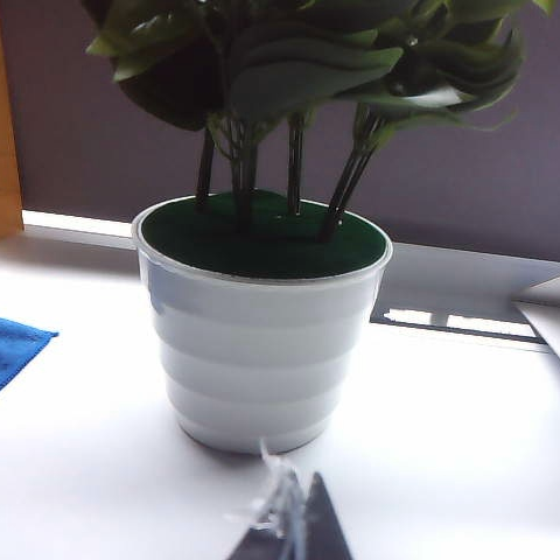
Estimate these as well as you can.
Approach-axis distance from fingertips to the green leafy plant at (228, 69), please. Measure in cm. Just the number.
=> 19.4
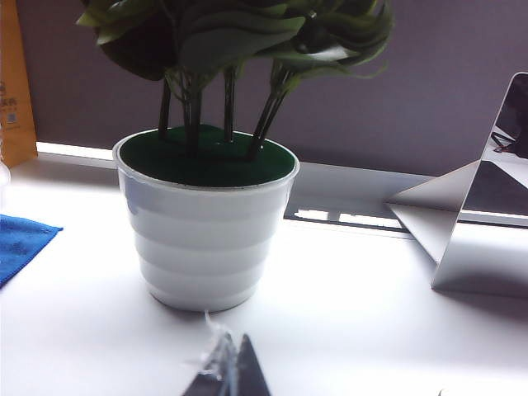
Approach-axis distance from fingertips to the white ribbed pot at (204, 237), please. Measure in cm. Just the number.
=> 17.4
